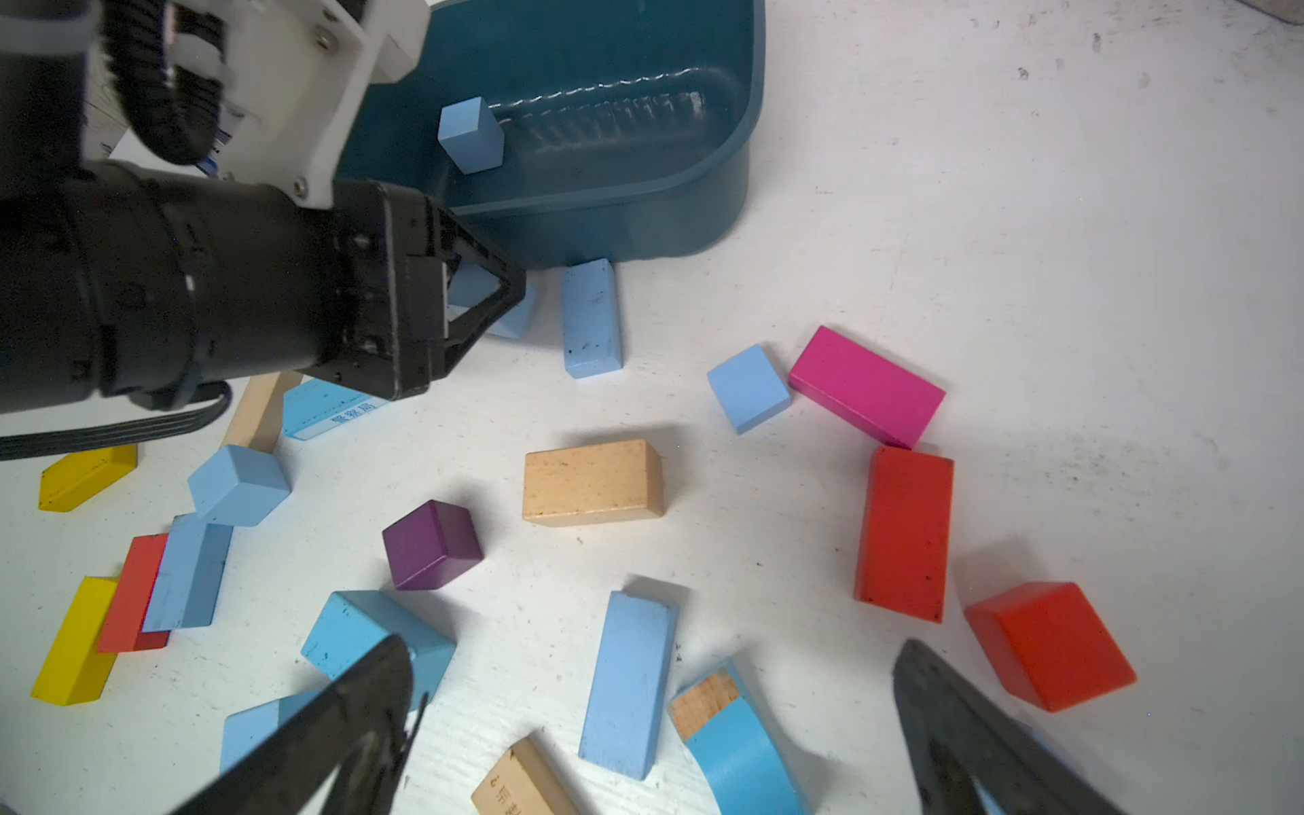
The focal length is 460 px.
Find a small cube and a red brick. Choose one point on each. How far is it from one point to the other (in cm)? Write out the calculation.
Small cube: at (748, 386), depth ≈ 21.9 cm
Red brick: at (134, 592), depth ≈ 26.4 cm
Offset across the image ≈ 36.3 cm
Depth offset = 26.4 − 21.9 = 4.5 cm
Distance = √(offset across the image² + depth offset²) = √(36.3² + 4.5²) = 36.6 cm
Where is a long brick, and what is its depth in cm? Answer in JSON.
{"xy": [628, 684], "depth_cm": 19.0}
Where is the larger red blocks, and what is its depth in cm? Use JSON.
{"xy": [905, 532], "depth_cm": 18.4}
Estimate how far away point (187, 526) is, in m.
0.272
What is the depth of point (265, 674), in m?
0.246
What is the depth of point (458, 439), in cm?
26.5
